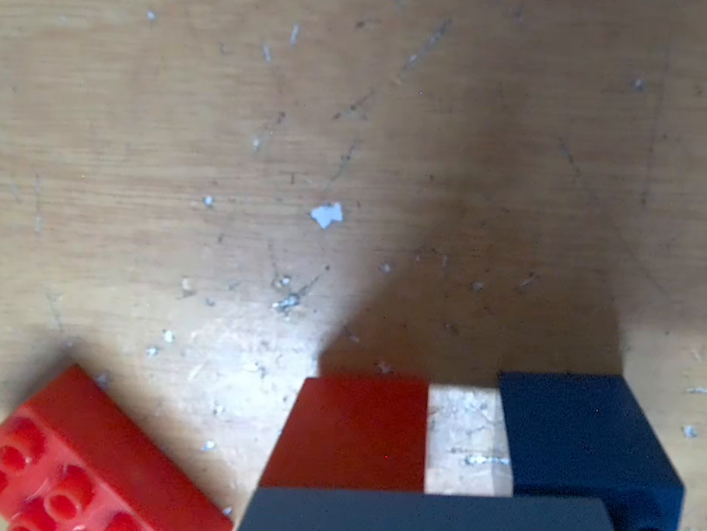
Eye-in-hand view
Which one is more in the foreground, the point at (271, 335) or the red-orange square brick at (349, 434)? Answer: the red-orange square brick at (349, 434)
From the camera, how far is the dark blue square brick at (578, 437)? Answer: about 0.101 meters
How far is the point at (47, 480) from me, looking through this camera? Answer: about 0.140 meters
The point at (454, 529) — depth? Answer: about 0.075 meters
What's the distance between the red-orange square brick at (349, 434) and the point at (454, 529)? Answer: about 0.041 meters
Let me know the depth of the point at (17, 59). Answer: about 0.128 meters
